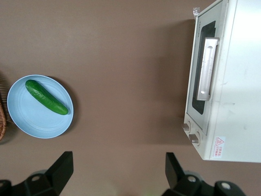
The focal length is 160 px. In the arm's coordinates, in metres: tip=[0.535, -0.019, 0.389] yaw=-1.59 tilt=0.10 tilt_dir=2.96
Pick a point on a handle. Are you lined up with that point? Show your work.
Handle: pixel (205, 68)
Spot straight below the gripper: (131, 88)
Gap right in the image ~ 0.165 m
Gap up in the image ~ 0.072 m
Image right, in the arm's axes = (cos(yaw), sin(yaw)) = (cos(-1.59), sin(-1.59)) = (-0.019, -1.000)
Image up, in the arm's axes = (-sin(yaw), cos(yaw)) = (1.000, -0.019)
Move = gap right * image right + gap up * image up = 0.165 * (-0.019, -1.000) + 0.072 * (1.000, -0.019) = (0.069, -0.166) m
Target = tip + move = (0.535, -0.019) + (0.069, -0.166) = (0.604, -0.185) m
Distance to move = sqrt(0.069**2 + (-0.166)**2) = 0.180 m
Lined up (within 0.02 m)? 0.180 >= 0.02, so no
